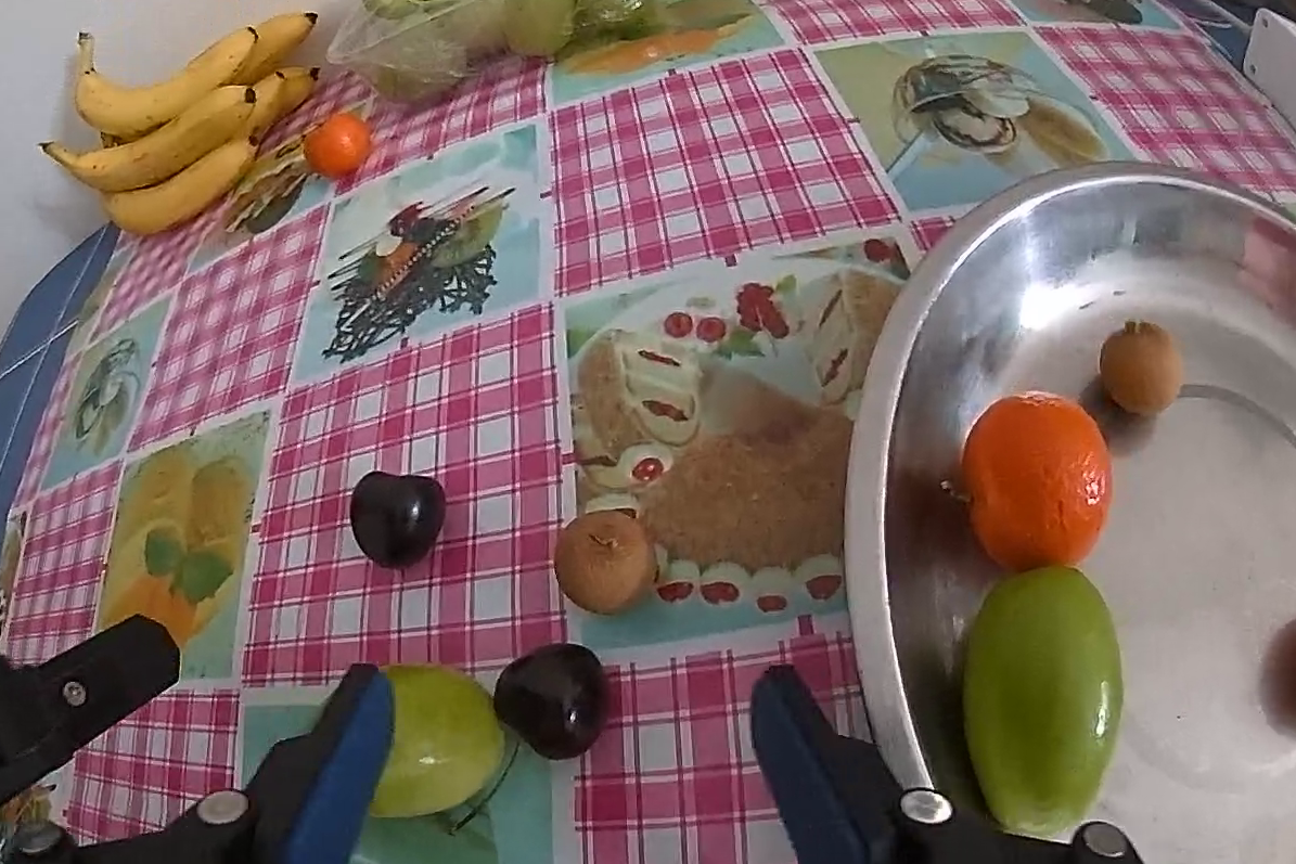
Query: If the photo were cut along a vertical line running between the green mango near (1042,686) and the small tan round fruit near (602,559), which piece would hold the small tan round fruit near (602,559), the right or left one?
Result: Left
Query: To set a sponge in the same half of the image as the green mango near (1042,686), should the robot put it in the right or left half?
Result: Right
Query: Making a collage where they overlap and the real depth order is kept, which of the green mango near (1042,686) or the small tan round fruit near (602,559) goes in front?
Result: The green mango
